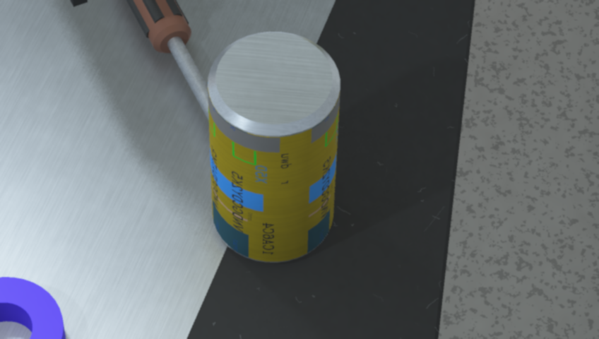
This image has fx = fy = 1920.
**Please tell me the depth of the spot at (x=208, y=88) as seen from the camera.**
95.0cm

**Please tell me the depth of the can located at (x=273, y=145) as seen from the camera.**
94.0cm

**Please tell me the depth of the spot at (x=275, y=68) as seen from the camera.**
95.4cm

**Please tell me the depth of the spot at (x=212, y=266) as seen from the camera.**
103.0cm

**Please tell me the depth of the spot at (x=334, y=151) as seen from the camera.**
98.3cm

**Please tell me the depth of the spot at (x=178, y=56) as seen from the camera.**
109.3cm

